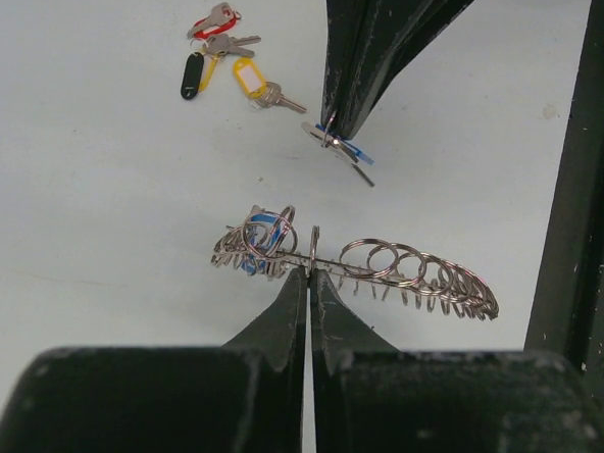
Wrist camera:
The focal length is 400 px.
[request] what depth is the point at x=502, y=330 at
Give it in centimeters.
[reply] approx. 30.7 cm
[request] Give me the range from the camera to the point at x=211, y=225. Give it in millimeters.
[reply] approx. 373 mm
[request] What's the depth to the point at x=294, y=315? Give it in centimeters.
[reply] approx. 9.8 cm
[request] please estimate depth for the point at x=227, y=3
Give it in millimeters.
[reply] approx. 410 mm
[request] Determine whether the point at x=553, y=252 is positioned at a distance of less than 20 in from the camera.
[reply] yes
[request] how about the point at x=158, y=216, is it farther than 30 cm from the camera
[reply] yes
